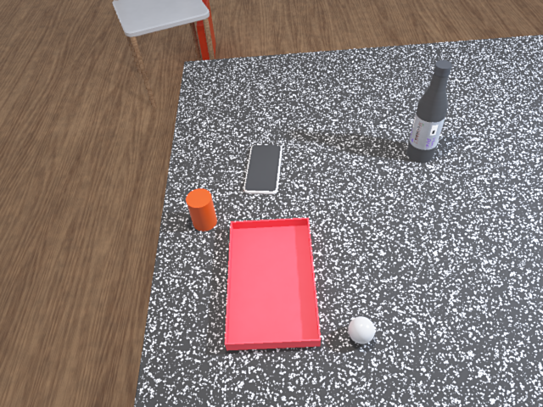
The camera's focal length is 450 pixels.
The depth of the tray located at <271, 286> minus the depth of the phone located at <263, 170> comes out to -19 centimetres.
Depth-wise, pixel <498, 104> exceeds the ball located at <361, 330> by 41 centimetres.
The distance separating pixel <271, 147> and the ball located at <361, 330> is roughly 50 centimetres.
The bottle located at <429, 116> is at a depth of 91 centimetres.
